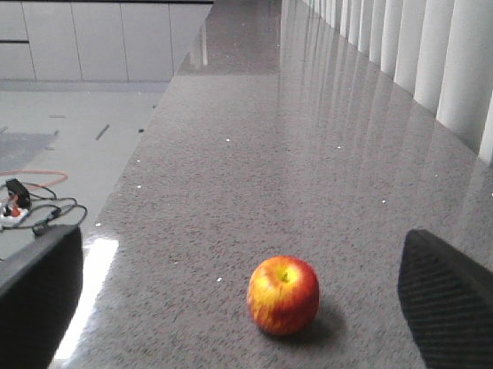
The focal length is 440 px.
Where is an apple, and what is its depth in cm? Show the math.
Position in the image: (283, 292)
Opposite edges: (282, 255), (282, 334)
Span in the image = 334 − 255 = 79 px
True span ≈ 7.5 cm
Depth = focal length × true span / span in the image = 440 × 7.5 / 79 = 41.8 cm
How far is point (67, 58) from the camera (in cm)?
379.1
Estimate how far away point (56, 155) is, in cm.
274.9
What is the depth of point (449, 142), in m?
0.887
